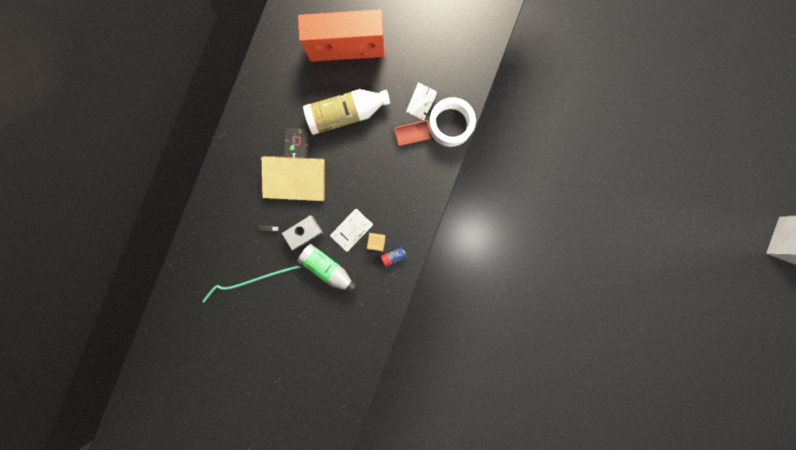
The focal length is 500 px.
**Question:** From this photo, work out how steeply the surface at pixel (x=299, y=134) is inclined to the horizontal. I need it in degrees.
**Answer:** Approx. 0°.

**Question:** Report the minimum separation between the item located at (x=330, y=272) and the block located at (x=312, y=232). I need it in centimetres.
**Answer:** Approx. 0.9 cm.

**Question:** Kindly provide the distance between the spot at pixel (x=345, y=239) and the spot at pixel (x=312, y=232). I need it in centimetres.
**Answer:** Approx. 8.0 cm.

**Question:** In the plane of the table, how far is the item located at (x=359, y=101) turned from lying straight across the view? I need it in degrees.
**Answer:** Approx. 16°.

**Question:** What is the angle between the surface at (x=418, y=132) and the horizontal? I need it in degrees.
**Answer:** Approx. 0°.

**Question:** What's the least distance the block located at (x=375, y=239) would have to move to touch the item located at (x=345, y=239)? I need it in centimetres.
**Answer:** Approx. 0.9 cm.

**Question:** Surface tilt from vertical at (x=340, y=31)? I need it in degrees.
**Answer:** Approx. 90°.

